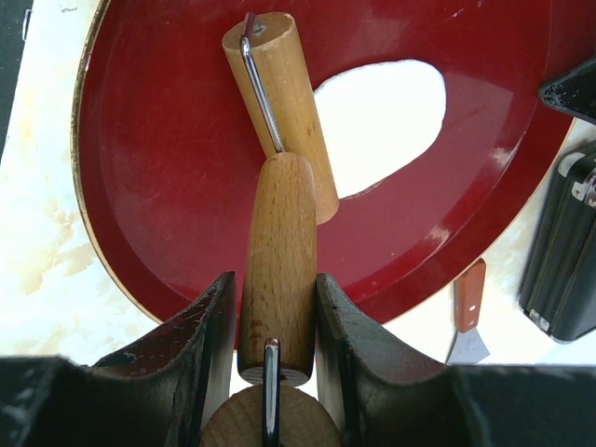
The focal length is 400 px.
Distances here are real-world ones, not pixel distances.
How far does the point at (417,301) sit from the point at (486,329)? 201 millimetres
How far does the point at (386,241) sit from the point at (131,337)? 194 millimetres
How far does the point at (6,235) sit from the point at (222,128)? 117 millimetres
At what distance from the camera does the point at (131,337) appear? 260 millimetres
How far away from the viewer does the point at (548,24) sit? 244 millimetres
